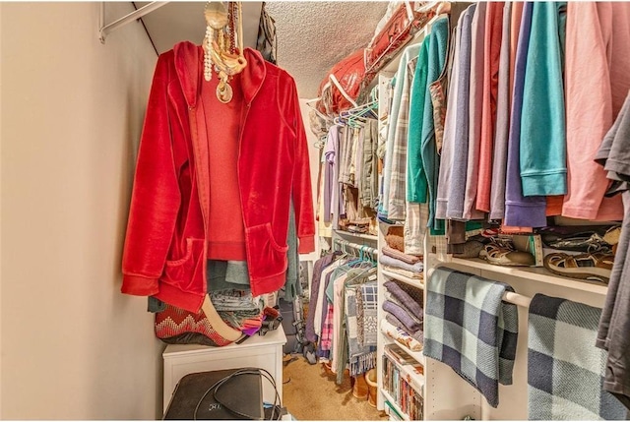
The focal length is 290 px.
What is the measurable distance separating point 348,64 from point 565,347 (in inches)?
75.9

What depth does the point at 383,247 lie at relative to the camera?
5.55ft

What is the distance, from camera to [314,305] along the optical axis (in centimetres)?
215

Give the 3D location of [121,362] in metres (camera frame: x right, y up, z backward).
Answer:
(-0.53, -0.42, -0.79)

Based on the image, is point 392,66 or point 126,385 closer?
point 126,385

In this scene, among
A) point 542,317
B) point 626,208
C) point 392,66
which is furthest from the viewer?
point 392,66

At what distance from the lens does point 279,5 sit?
5.41ft

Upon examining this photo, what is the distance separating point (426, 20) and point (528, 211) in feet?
3.30

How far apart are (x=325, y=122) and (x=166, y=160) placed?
1974 millimetres

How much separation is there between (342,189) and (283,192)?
126cm

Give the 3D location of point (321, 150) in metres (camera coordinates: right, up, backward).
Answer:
(0.06, 0.58, -2.70)

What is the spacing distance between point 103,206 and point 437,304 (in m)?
1.15

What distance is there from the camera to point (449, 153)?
0.90 metres

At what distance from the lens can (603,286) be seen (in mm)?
665

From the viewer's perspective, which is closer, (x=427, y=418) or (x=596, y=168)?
(x=596, y=168)

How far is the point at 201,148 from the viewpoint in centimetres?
80

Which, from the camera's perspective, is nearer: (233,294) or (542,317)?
(542,317)

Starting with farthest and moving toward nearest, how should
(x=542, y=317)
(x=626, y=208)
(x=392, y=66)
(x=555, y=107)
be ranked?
1. (x=392, y=66)
2. (x=542, y=317)
3. (x=555, y=107)
4. (x=626, y=208)

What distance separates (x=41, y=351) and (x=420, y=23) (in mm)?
1612

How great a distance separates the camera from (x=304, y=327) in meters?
2.45

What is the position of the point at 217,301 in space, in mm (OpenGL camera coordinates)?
(-427, -394, -1245)

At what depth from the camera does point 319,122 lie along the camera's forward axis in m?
2.65

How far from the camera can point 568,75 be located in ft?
2.06
